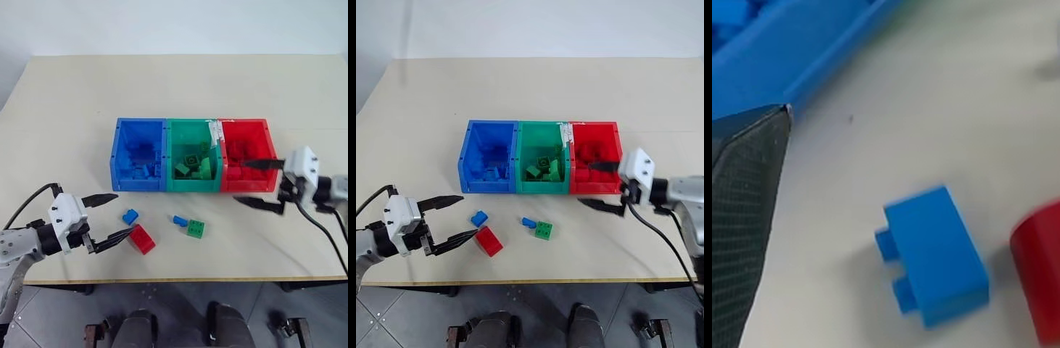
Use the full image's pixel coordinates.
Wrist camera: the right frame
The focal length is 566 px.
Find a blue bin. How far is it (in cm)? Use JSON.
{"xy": [745, 42], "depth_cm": 16.6}
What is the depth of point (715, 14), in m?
0.203
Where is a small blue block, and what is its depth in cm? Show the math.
Position in the image: (935, 256)
Edges: (909, 197), (953, 318)
Apparent size = sqrt((953 - 909)^2 + (318 - 197)^2) = 129 px
True size: about 3.5 cm
Depth = focal length * true size / apparent size = 566 * 3.5 / 129 = 15.4 cm
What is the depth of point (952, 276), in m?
0.143
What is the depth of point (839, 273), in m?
0.158
